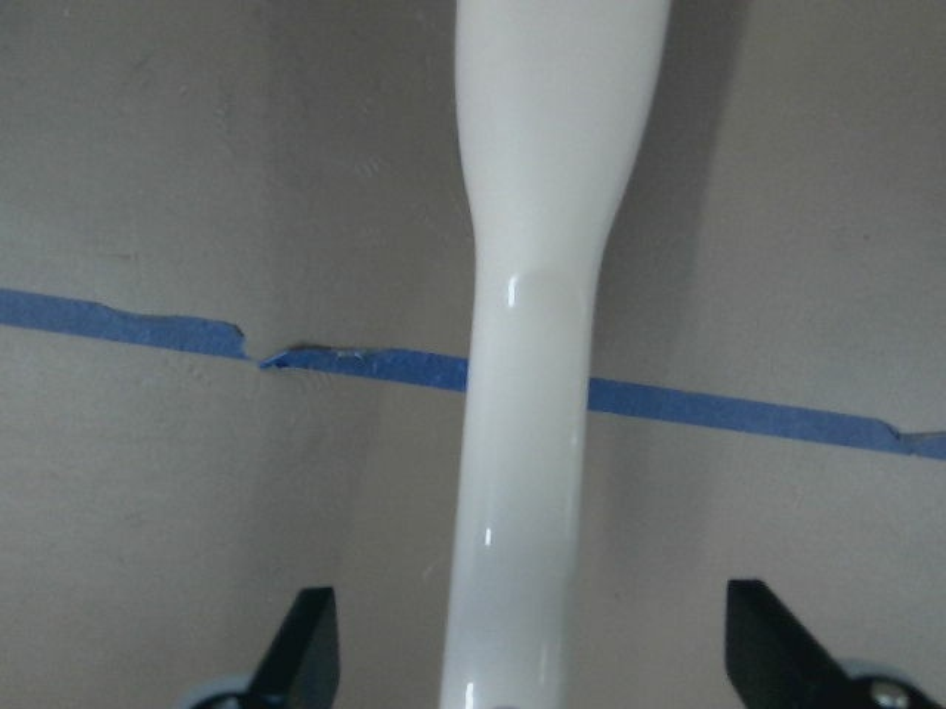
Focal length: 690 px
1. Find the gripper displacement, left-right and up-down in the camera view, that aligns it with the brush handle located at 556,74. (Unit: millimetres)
3 mm to the right, 112 mm up.
